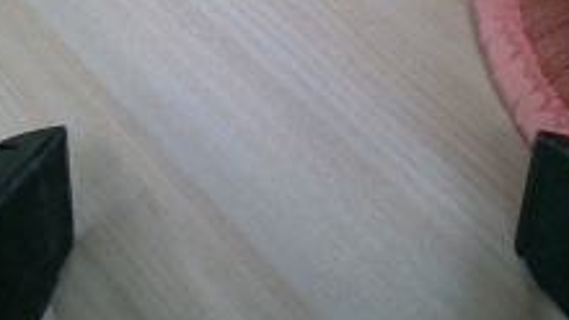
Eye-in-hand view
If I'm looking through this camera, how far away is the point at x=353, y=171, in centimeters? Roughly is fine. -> 11cm
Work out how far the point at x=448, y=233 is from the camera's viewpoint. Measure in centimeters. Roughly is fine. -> 11cm
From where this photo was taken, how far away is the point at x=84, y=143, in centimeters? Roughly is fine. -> 11cm
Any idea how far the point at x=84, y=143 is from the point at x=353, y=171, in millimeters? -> 53mm
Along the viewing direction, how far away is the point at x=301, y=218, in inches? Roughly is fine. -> 4in
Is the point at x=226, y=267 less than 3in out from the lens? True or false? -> False
